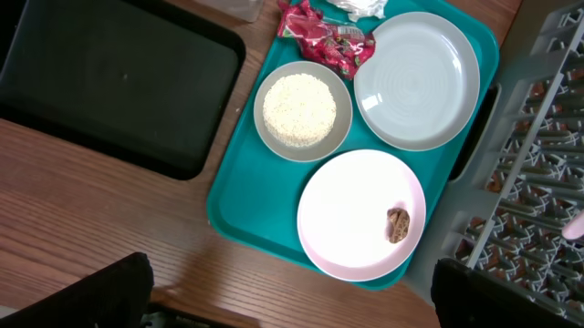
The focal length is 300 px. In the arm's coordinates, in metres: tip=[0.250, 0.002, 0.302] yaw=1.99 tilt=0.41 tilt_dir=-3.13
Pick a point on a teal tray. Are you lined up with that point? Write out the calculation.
Teal tray: pixel (260, 180)
Where the gripper would land: (252, 170)
Gap right in the picture ≈ 0.010 m
Gap up in the picture ≈ -0.013 m
Picture right, in the arm's axes = (cos(yaw), sin(yaw)) = (cos(1.99), sin(1.99)) = (-0.407, 0.913)
Picture up, in the arm's axes = (-sin(yaw), cos(yaw)) = (-0.913, -0.407)
Move = gap right × picture right + gap up × picture up = 0.010 × (-0.407, 0.913) + (-0.013) × (-0.913, -0.407) = (0.008, 0.014) m
Target = tip + move = (0.250, 0.002) + (0.008, 0.014) = (0.258, 0.016) m
Length of the move = √(0.008² + 0.014²) = 0.016 m
Lined up (within 0.02 m)? 0.016 < 0.02, so yes
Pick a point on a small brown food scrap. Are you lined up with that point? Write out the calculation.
Small brown food scrap: pixel (398, 217)
Where the gripper would land: (252, 170)
Gap right in the picture ≈ 0.206 m
Gap up in the picture ≈ -0.066 m
Picture right, in the arm's axes = (cos(yaw), sin(yaw)) = (cos(1.99), sin(1.99)) = (-0.407, 0.913)
Picture up, in the arm's axes = (-sin(yaw), cos(yaw)) = (-0.913, -0.407)
Move = gap right × picture right + gap up × picture up = 0.206 × (-0.407, 0.913) + (-0.066) × (-0.913, -0.407) = (-0.024, 0.215) m
Target = tip + move = (0.250, 0.002) + (-0.024, 0.215) = (0.226, 0.217) m
Length of the move = √((-0.024)² + 0.215²) = 0.216 m
Lined up (within 0.02 m)? 0.216 ≥ 0.02, so no
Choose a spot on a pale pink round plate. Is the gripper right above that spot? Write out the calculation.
Pale pink round plate: pixel (366, 182)
Where the gripper would land: (252, 170)
Gap right in the picture ≈ 0.158 m
Gap up in the picture ≈ -0.016 m
Picture right, in the arm's axes = (cos(yaw), sin(yaw)) = (cos(1.99), sin(1.99)) = (-0.407, 0.913)
Picture up, in the arm's axes = (-sin(yaw), cos(yaw)) = (-0.913, -0.407)
Move = gap right × picture right + gap up × picture up = 0.158 × (-0.407, 0.913) + (-0.016) × (-0.913, -0.407) = (-0.050, 0.151) m
Target = tip + move = (0.250, 0.002) + (-0.050, 0.151) = (0.200, 0.153) m
Length of the move = √((-0.050)² + 0.151²) = 0.159 m
Lined up (within 0.02 m)? 0.159 ≥ 0.02, so no
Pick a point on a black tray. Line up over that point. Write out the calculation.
Black tray: pixel (120, 67)
Where the gripper would land: (252, 170)
Gap right in the picture ≈ -0.163 m
Gap up in the picture ≈ 0.128 m
Picture right, in the arm's axes = (cos(yaw), sin(yaw)) = (cos(1.99), sin(1.99)) = (-0.407, 0.913)
Picture up, in the arm's axes = (-sin(yaw), cos(yaw)) = (-0.913, -0.407)
Move = gap right × picture right + gap up × picture up = -0.163 × (-0.407, 0.913) + 0.128 × (-0.913, -0.407) = (-0.051, -0.201) m
Target = tip + move = (0.250, 0.002) + (-0.051, -0.201) = (0.199, -0.199) m
Length of the move = √((-0.051)² + (-0.201)²) = 0.207 m
Lined up before the move (within 0.02 m)? 0.207 ≥ 0.02, so no
